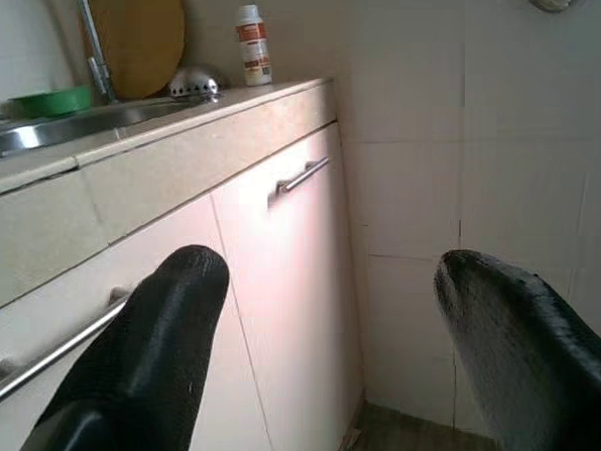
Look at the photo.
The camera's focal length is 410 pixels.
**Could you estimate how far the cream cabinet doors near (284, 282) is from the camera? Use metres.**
Roughly 0.616 m.

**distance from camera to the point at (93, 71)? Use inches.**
33.6 in.

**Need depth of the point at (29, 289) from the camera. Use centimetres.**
About 29.1 cm from the camera.

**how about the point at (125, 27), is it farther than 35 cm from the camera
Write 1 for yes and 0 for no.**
1

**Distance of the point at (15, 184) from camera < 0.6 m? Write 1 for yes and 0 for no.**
1

